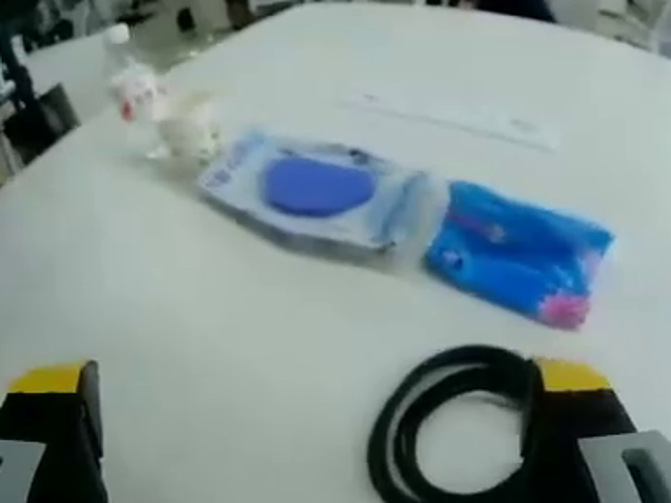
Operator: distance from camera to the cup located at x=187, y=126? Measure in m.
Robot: approx. 0.331m
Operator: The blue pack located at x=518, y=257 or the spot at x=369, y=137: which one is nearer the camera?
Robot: the blue pack located at x=518, y=257
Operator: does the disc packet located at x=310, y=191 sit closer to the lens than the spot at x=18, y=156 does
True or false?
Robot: true
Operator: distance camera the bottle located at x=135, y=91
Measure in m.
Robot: approx. 0.351m
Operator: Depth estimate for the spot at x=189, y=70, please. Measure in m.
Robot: approx. 0.654m
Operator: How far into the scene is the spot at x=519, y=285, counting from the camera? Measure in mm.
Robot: approx. 238mm
